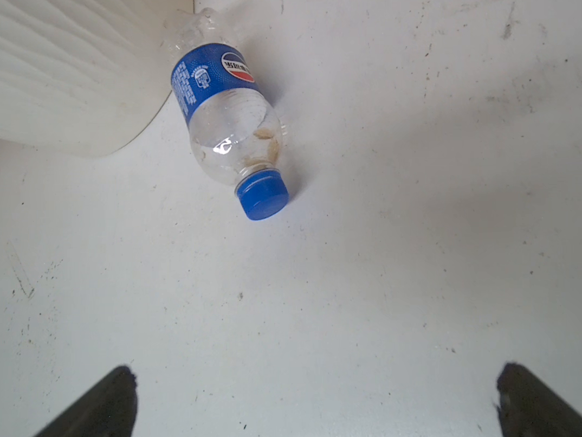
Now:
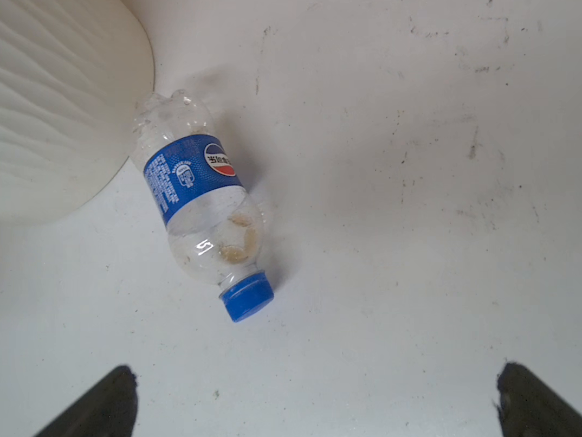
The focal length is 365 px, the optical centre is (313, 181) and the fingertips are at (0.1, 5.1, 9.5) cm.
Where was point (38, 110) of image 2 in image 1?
[81, 31]
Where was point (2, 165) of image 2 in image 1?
[58, 83]
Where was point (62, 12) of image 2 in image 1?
out of view
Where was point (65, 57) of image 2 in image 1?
out of view
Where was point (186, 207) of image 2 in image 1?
[202, 106]
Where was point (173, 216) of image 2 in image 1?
[192, 116]
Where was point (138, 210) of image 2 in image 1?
[178, 135]
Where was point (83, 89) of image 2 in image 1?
[120, 14]
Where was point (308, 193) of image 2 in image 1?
[328, 101]
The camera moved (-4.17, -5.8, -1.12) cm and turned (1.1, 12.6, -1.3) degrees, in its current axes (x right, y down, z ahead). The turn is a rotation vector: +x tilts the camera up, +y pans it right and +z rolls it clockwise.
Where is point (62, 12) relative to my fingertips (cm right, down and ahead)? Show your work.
Same point in image 1: out of view, so can't triangulate
Depth ≈ 23.5 cm
Right of the camera ≈ -16.3 cm
Down from the camera ≈ -10.2 cm
Offset = (right, down, depth) − fingertips = (-16.3, -10.2, 23.5) − (0.1, 5.1, 9.5) = (-16.4, -15.3, 14.0) cm
Is that point where the fingertips would close? no
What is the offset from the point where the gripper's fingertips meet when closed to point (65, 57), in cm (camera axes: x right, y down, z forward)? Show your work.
Same point in image 1: out of view, so can't triangulate
Depth ≈ 24.0 cm
Right of the camera ≈ -16.4 cm
Down from the camera ≈ -7.7 cm
Offset = (right, down, depth) − fingertips = (-16.4, -7.7, 24.0) − (0.1, 5.1, 9.5) = (-16.5, -12.8, 14.5) cm
Is that point where the fingertips would close? no
